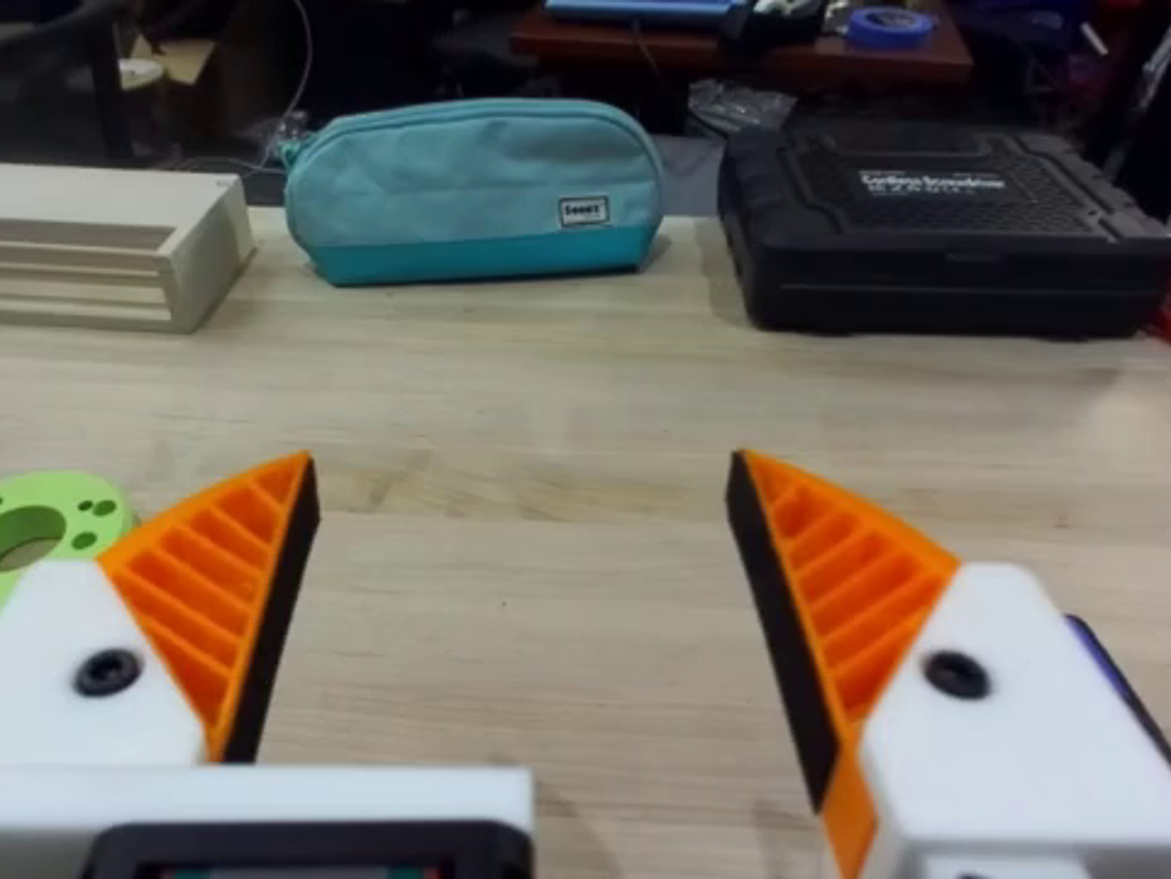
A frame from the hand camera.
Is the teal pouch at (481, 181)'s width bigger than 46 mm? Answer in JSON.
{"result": true}
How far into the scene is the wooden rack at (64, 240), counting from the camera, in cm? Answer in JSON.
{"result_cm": 53.2}
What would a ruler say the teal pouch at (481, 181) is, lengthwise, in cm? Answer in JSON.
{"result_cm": 23.7}
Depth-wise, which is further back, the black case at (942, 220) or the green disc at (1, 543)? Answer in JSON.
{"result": "black case"}
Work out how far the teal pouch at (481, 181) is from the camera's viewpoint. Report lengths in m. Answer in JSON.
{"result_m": 0.544}
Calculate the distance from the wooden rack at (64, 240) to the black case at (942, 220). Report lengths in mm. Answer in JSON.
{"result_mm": 507}
